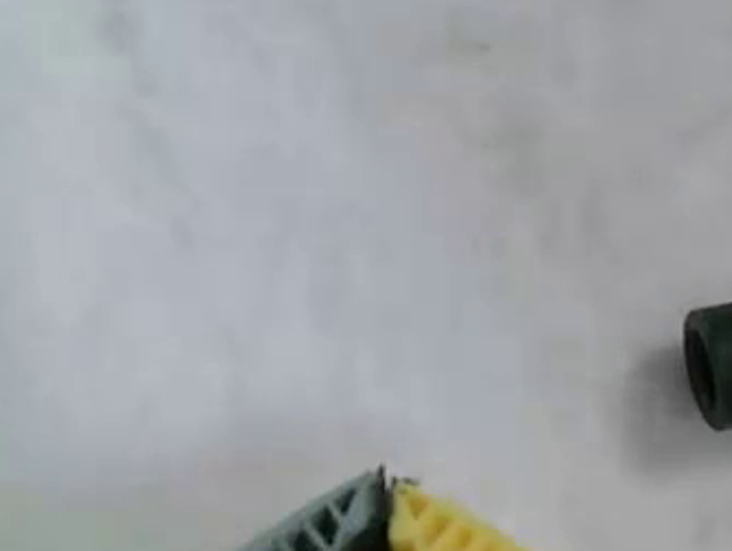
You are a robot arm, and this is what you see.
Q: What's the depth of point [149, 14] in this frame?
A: Estimated at 17.7 cm.
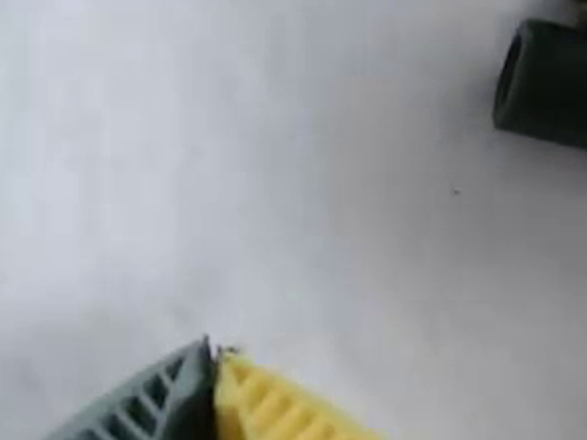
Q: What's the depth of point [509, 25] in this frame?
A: Estimated at 15.4 cm.
